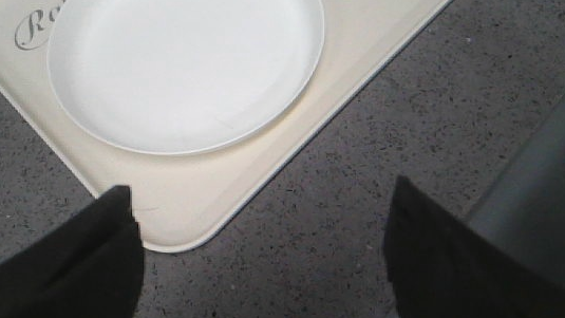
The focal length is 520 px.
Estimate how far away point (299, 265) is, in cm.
27.8
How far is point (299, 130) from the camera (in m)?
0.32
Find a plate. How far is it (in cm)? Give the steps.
Location: (186, 43)
Endpoints: (49, 43), (322, 43)
Size in pixels = 322 - 49 = 273 px
True size ~ 18.6 cm
Distance from the camera = focal length * true size / size in pixels = 520 * 18.6 / 273 = 35.4 cm
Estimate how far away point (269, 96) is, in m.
0.33
